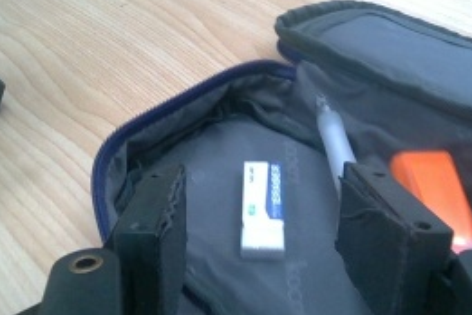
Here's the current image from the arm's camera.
Operator: narrower than 2 inches, the small eraser? True or false?
Robot: True.
Operator: Camera distance of the small eraser in inches? Round it. Leave out the unit.
Robot: 6
Operator: In three-dimensional space, how far apart are the pencil case located at (427, 89) and the frosted pen located at (339, 151) in inches? Round it. Leave out the unit.
Robot: 2
